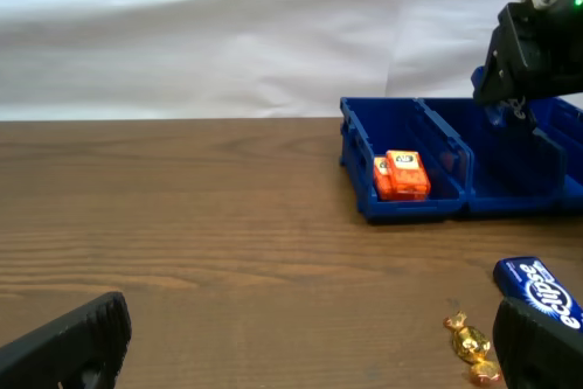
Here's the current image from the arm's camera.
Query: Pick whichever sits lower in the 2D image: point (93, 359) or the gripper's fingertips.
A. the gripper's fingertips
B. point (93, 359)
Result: B. point (93, 359)
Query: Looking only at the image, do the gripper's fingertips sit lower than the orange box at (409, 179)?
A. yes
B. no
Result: A. yes
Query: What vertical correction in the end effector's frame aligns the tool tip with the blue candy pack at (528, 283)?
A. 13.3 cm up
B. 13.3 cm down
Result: B. 13.3 cm down
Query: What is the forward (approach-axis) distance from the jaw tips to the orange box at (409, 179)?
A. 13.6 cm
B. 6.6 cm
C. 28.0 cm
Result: C. 28.0 cm
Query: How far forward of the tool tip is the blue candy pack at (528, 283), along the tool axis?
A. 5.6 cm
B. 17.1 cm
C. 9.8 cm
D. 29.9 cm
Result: B. 17.1 cm
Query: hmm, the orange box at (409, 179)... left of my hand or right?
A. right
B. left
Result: A. right
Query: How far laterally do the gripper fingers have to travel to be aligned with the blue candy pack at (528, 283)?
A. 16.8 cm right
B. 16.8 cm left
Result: A. 16.8 cm right
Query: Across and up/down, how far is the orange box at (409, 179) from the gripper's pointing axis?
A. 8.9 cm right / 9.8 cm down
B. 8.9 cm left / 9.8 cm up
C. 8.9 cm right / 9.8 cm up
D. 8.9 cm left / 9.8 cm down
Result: A. 8.9 cm right / 9.8 cm down
